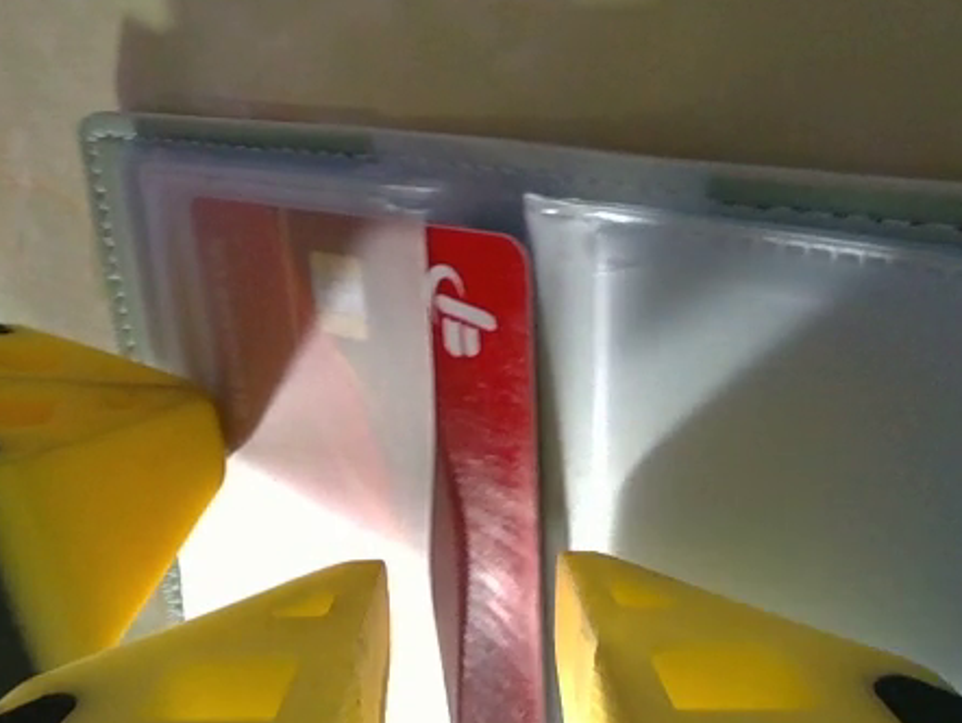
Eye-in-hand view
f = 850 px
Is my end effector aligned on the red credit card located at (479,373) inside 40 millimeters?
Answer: yes
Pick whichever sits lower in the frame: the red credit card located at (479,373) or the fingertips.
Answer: The fingertips.
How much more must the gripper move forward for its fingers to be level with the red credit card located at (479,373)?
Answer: About 1.5 centimeters.
